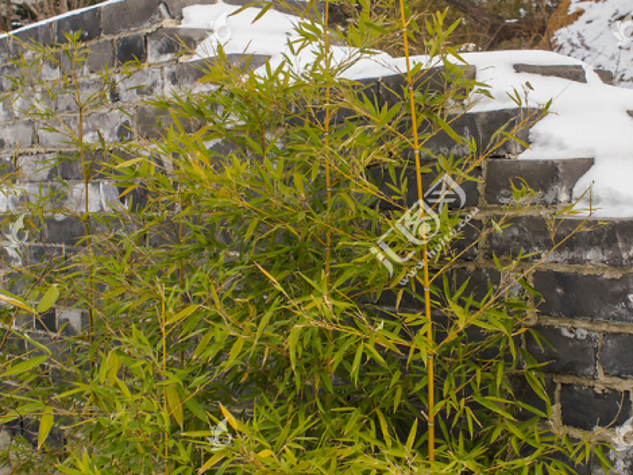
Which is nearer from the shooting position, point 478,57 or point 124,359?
point 124,359

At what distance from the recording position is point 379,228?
202cm

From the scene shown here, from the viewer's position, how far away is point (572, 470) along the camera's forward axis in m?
1.98

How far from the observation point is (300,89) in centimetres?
195

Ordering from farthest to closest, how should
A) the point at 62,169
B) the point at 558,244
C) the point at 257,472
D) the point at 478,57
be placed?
the point at 62,169 > the point at 478,57 > the point at 558,244 > the point at 257,472

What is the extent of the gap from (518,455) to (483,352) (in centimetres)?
33

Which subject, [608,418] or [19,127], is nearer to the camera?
[608,418]

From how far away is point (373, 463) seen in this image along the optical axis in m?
1.62

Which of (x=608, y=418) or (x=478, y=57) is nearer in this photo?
(x=608, y=418)

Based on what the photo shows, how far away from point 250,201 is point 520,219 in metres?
0.75

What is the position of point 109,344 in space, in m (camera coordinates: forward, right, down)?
(2.74, -0.68, 0.36)

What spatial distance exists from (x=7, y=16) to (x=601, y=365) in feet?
43.0

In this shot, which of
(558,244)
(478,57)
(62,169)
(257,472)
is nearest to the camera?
(257,472)

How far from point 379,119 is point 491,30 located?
6923 mm

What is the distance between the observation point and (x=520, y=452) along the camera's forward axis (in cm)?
213

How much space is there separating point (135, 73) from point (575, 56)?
5.99 metres

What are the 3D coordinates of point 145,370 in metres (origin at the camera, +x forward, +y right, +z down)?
(1.92, -0.40, 0.31)

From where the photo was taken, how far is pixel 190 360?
2.05 m

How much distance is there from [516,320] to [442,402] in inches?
14.0

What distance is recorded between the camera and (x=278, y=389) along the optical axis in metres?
1.98

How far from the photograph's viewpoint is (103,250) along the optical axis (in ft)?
11.1

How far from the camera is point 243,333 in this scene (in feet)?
5.76

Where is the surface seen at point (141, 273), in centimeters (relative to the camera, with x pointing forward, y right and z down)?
(246, -52, 11)
